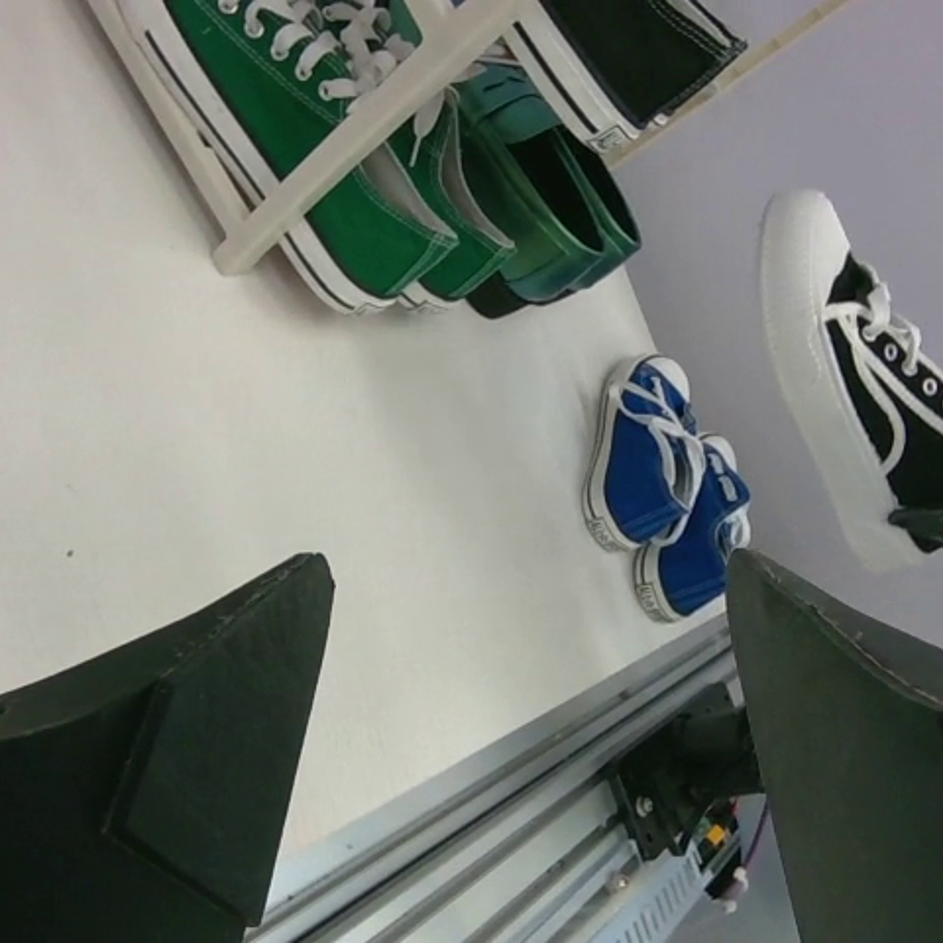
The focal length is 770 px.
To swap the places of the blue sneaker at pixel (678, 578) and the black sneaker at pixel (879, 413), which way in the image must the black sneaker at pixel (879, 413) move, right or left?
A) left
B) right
A
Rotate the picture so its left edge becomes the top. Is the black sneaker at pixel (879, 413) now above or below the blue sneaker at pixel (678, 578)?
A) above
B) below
B
